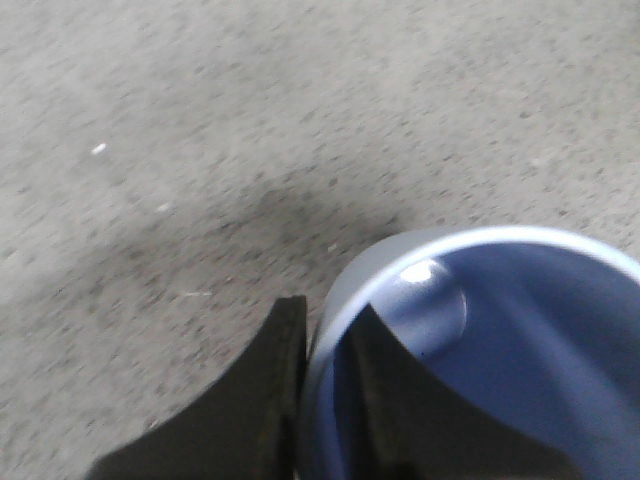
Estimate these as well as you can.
Question: distance camera the spot at pixel column 183, row 253
Answer in a sentence.
Answer: I'd estimate 20.5cm.

Question: distance camera the spot at pixel column 251, row 62
Answer in a sentence.
Answer: I'd estimate 22.1cm.

Question: distance camera the spot at pixel column 103, row 452
Answer in a sentence.
Answer: I'd estimate 19.1cm.

